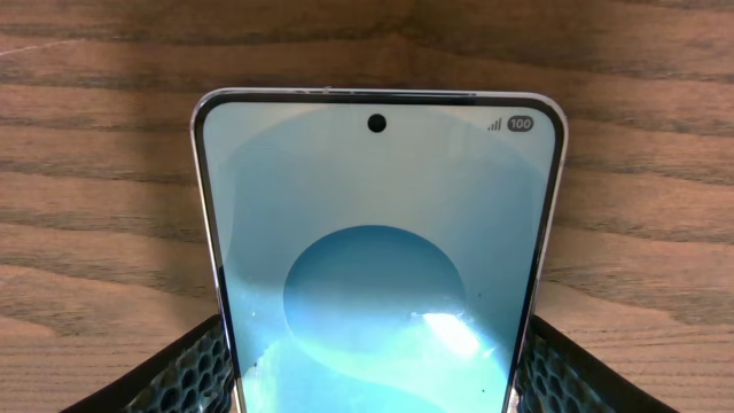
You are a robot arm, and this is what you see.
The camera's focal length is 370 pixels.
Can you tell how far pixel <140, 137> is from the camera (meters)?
0.077
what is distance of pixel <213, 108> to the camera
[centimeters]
6.7
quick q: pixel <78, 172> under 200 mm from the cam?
Yes.
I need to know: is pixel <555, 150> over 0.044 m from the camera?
Yes.
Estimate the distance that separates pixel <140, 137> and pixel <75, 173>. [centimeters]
1.8
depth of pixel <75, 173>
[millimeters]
80
